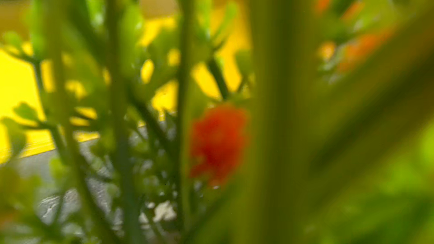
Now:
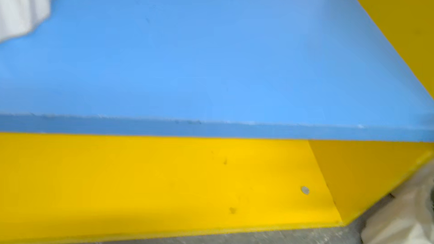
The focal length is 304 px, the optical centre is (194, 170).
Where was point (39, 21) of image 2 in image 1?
out of view
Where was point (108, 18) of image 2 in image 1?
out of view
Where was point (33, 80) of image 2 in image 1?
out of view
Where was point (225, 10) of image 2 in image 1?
out of view
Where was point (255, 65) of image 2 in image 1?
out of view
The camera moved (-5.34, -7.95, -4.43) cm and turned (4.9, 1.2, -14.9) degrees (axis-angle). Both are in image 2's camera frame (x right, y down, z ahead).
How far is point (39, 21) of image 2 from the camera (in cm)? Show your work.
Same point in image 1: out of view, so can't triangulate
Depth ≈ 17.3 cm
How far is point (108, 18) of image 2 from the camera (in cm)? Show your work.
Same point in image 1: out of view, so can't triangulate
Depth ≈ 19.2 cm
